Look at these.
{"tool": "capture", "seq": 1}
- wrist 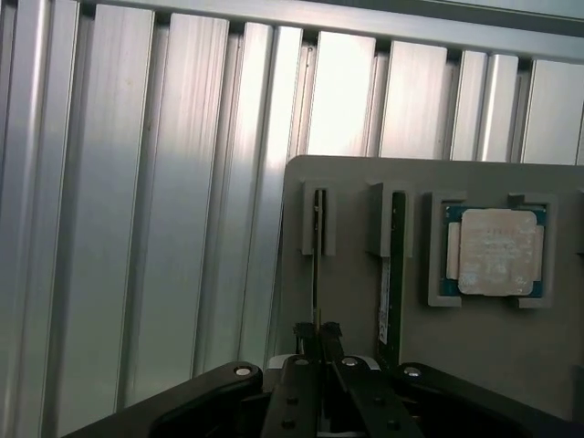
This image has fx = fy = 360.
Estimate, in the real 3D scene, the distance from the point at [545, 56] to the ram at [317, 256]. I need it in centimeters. about 17.1 centimetres
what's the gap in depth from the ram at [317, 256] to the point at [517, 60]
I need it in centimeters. about 2.9 centimetres
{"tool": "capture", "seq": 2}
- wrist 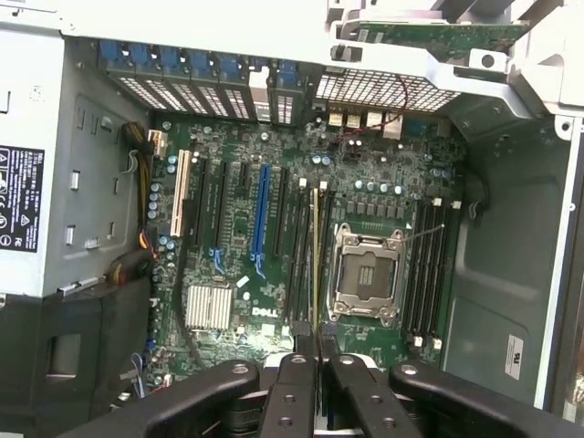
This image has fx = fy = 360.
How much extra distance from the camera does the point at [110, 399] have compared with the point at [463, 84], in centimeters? about 4.9 centimetres
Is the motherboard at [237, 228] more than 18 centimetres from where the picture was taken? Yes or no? yes
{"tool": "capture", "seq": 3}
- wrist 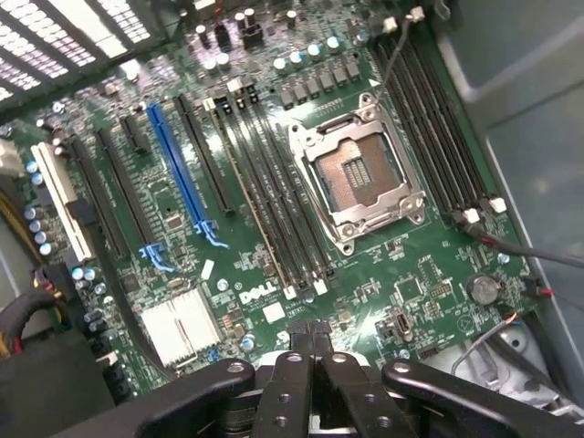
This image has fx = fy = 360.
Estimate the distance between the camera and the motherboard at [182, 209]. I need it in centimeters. about 25.9 centimetres
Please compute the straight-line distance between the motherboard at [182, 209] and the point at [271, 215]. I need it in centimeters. about 6.4 centimetres
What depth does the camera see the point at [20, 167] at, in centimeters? about 25.4 centimetres
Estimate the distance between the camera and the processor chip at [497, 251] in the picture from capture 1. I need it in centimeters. about 17.8 centimetres
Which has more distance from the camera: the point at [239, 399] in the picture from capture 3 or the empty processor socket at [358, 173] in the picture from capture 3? the empty processor socket at [358, 173] in the picture from capture 3
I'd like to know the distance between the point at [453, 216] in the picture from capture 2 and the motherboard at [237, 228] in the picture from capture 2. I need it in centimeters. about 22.4 centimetres
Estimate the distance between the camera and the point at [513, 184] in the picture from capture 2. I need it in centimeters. about 29.5 centimetres
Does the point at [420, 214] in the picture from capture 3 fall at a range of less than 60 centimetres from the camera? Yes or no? yes
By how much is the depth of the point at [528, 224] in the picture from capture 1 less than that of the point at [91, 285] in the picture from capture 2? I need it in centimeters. 10.2 centimetres
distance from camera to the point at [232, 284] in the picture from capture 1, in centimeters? about 19.6 centimetres
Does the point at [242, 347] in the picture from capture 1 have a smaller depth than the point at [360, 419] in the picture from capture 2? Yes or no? no
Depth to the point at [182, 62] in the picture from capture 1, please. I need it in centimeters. about 19.3 centimetres
